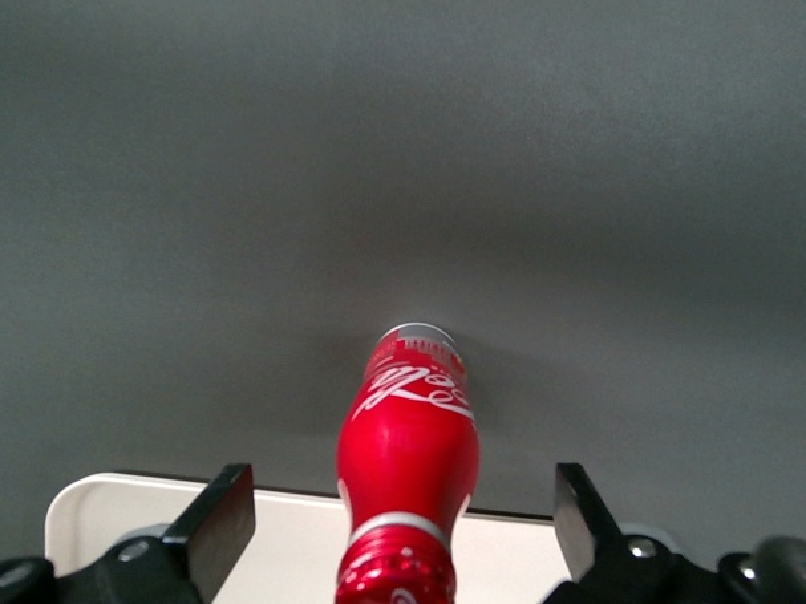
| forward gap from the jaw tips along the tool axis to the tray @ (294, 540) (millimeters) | 129 |
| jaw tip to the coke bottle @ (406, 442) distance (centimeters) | 1.2 |
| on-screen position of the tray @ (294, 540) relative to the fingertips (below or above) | below |
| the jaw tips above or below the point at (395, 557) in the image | above |
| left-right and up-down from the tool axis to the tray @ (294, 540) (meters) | left by 0.071, down by 0.107 |
